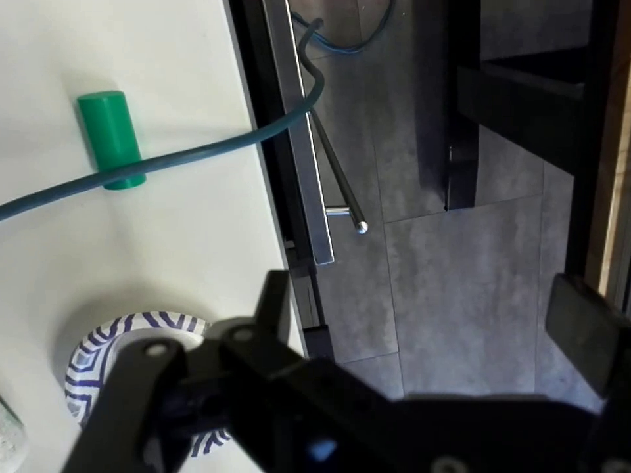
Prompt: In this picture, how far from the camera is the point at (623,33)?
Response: Around 47.5 centimetres.

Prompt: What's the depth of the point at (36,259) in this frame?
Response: Around 37.3 centimetres.

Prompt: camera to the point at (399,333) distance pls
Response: Around 157.1 centimetres.

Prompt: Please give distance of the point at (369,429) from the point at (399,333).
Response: Around 154.4 centimetres.

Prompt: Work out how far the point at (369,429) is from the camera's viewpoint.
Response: Around 7.8 centimetres.

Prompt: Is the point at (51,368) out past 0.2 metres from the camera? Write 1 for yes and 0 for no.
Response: 1

